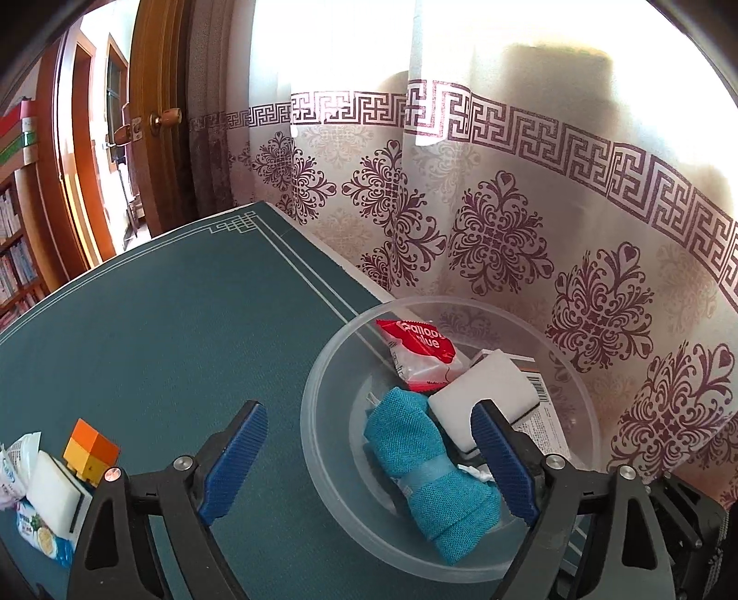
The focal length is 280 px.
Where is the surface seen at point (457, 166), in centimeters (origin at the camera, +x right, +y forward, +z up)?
(6.9, 19.7, 12.8)

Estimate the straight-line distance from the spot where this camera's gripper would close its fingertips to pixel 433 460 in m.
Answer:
0.055

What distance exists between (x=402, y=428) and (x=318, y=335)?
0.415ft

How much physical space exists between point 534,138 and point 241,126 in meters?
0.734

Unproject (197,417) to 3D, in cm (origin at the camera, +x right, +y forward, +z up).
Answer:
(-13.2, 17.9, -7.0)

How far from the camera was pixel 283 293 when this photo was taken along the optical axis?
28.7cm

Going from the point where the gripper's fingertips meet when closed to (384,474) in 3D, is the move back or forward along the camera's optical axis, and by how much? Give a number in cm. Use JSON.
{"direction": "forward", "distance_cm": 3.7}

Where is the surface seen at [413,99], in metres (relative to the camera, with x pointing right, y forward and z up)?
(0.033, 0.167, 0.174)

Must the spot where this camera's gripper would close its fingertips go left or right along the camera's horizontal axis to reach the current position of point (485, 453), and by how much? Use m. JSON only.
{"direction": "right", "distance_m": 0.043}

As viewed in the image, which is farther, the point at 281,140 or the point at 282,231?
the point at 281,140

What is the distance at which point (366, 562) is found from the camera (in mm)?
125

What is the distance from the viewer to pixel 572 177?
175 millimetres

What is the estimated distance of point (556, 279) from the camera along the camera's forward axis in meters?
0.230

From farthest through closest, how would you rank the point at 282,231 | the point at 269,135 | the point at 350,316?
the point at 269,135 → the point at 282,231 → the point at 350,316

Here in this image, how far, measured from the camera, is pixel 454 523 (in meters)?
0.112

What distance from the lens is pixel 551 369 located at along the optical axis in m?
0.219

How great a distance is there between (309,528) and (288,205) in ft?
2.137

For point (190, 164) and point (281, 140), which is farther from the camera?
point (190, 164)

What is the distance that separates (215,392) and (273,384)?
0.163 feet

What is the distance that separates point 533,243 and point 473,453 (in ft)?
0.679

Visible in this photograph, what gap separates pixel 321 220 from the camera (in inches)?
15.41

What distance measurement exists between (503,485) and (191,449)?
19.6 centimetres

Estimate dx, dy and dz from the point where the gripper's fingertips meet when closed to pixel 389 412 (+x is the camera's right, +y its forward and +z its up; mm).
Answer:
(11, 26, -15)

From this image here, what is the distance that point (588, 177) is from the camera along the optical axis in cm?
16.2

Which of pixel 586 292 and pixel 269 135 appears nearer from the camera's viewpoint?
pixel 586 292

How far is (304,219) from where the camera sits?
1.307ft

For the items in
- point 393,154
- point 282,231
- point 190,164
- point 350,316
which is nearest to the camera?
point 350,316
